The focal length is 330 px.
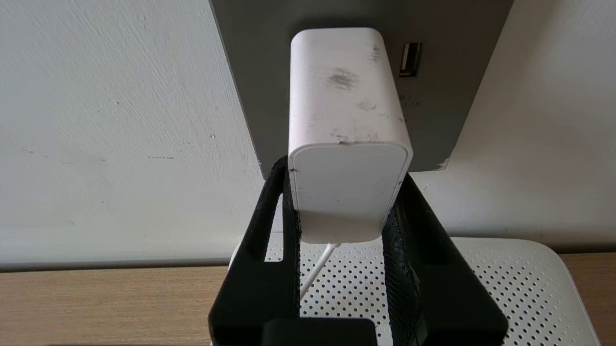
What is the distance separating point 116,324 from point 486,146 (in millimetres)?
252

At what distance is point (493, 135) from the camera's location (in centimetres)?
13.2

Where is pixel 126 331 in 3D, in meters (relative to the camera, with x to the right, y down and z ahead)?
(-0.122, 0.107, 0.216)

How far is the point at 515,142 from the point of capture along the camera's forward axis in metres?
0.135

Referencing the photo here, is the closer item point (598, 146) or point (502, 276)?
point (598, 146)

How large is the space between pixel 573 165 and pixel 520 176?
22mm

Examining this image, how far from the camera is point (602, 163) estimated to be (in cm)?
14.7

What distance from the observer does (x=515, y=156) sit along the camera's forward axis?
0.142m

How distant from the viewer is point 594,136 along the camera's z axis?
13.3 cm

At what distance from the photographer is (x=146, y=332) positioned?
8.46 inches

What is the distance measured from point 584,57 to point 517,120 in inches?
1.11

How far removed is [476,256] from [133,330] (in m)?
0.229

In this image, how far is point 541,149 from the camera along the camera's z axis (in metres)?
0.139

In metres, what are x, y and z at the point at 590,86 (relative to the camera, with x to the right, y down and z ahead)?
(0.099, -0.030, 0.113)

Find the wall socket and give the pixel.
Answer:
(439, 119)

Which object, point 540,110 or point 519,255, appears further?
point 519,255

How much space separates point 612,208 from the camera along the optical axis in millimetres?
181

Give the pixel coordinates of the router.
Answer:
[513,289]

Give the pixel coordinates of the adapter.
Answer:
[346, 129]

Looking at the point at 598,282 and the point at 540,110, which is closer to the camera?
the point at 540,110
